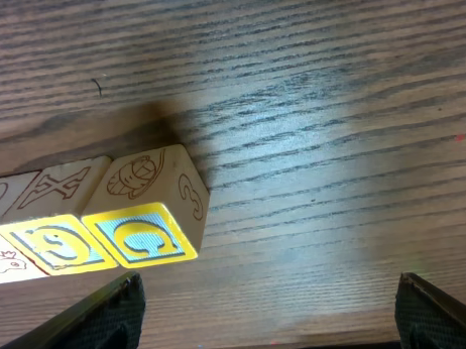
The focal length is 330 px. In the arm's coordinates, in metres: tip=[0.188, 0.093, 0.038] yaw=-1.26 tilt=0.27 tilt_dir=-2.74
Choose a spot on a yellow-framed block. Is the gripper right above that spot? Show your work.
Yellow-framed block: at (137, 231)
Where the gripper would land: (266, 179)
Offset right in the picture ≈ -0.042 m
Offset up in the picture ≈ 0.004 m
Picture right, in the arm's axes = (cos(yaw), sin(yaw)) = (cos(-1.26), sin(-1.26)) = (0.306, -0.952)
Picture up, in the arm's axes = (-sin(yaw), cos(yaw)) = (0.952, 0.306)
Move = offset right · picture right + offset up · picture up = -0.042 · (0.306, -0.952) + 0.004 · (0.952, 0.306) = (-0.009, 0.041) m
New position = tip + move = (0.188, 0.093) + (-0.009, 0.041) = (0.179, 0.134) m
Distance to move = √((-0.009)² + 0.041²) = 0.042 m
Lined up (within 0.02 m)? 0.042 ≥ 0.02, so no
